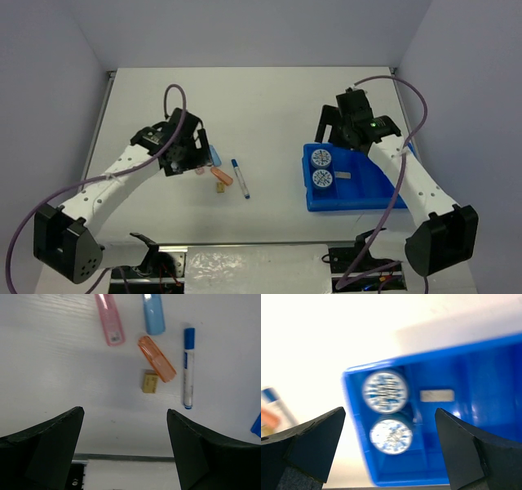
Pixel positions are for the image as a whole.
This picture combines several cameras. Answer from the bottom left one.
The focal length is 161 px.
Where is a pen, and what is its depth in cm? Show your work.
Position in the image: (188, 367)
Opposite edges: (187, 408), (189, 328)
Span in the image = √((189 - 187)² + (408 - 328)²) = 80 px
Physical span ≈ 14.2 cm
Distance = focal length × physical span / span in the image = 161 × 14.2 / 80 = 28.6 cm
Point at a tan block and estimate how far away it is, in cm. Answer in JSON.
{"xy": [150, 381], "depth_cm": 26.5}
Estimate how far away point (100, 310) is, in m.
0.214
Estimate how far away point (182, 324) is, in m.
0.244
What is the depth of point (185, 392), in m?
0.289
